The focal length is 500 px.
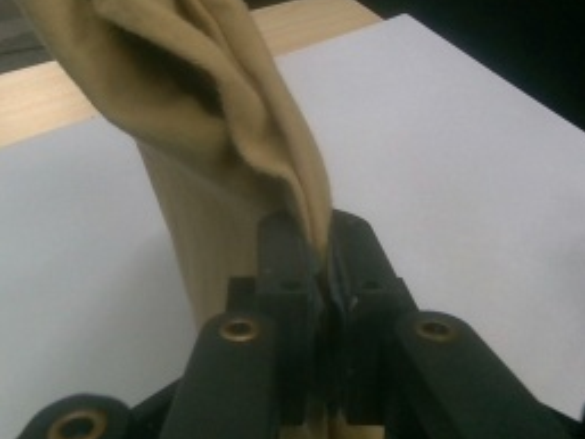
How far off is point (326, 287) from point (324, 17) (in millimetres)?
543

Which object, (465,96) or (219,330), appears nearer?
(219,330)

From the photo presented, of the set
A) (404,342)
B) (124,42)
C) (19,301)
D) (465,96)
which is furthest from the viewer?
(465,96)

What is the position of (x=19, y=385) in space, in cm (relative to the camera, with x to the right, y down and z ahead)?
(-13.3, 8.1, 23.1)

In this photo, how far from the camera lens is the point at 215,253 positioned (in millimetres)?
167

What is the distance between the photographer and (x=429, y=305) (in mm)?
325

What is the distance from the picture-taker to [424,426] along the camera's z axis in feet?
0.205

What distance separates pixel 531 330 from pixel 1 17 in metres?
1.601

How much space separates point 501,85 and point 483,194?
180 millimetres

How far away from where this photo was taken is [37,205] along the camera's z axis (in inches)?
11.62

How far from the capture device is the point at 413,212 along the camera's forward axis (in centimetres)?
37.6

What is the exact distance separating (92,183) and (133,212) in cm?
3.6

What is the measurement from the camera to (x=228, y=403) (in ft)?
0.189

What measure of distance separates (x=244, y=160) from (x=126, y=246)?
0.218 metres

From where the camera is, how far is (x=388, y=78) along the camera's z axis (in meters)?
0.485

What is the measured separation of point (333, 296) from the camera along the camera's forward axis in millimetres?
89

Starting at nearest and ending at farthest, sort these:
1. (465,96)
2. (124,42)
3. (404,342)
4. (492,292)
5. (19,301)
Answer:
(404,342), (124,42), (19,301), (492,292), (465,96)

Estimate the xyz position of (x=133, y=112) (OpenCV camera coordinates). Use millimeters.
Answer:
(-33, -22, 100)

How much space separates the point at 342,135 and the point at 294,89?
0.209 ft

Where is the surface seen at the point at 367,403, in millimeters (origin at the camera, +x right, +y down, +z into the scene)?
(12, 30, 82)

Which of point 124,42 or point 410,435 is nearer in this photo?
point 410,435

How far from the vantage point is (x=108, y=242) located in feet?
0.960
